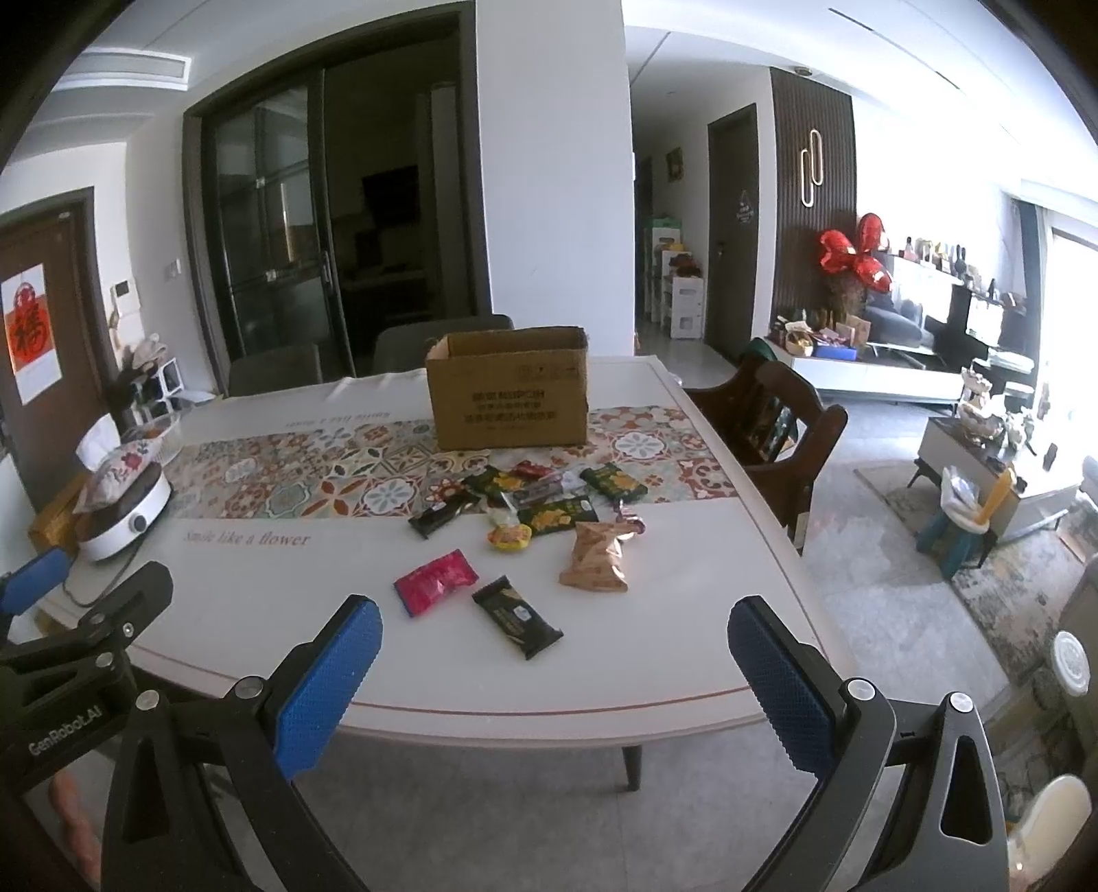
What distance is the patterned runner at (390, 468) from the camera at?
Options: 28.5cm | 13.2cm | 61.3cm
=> 61.3cm
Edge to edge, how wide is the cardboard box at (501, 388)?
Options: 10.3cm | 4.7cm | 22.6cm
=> 22.6cm
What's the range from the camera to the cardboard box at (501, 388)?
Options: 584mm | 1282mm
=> 584mm
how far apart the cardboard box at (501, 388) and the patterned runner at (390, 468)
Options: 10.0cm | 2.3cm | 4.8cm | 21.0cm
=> 21.0cm
